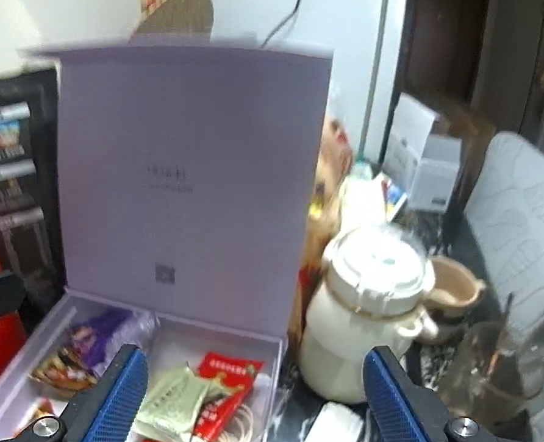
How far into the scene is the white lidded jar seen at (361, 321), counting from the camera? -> The white lidded jar seen at (361, 321) sits about 10.6 inches away.
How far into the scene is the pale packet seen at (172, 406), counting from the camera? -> The pale packet seen at (172, 406) sits about 9.9 inches away.
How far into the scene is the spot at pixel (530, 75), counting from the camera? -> The spot at pixel (530, 75) sits about 89.1 inches away.
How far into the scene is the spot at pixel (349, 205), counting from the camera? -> The spot at pixel (349, 205) sits about 21.9 inches away.
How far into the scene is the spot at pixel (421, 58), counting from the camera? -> The spot at pixel (421, 58) sits about 126.4 inches away.
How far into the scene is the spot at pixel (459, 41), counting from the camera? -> The spot at pixel (459, 41) sits about 118.7 inches away.
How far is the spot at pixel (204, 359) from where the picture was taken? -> Close to 12.5 inches.
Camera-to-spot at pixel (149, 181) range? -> Around 11.2 inches.
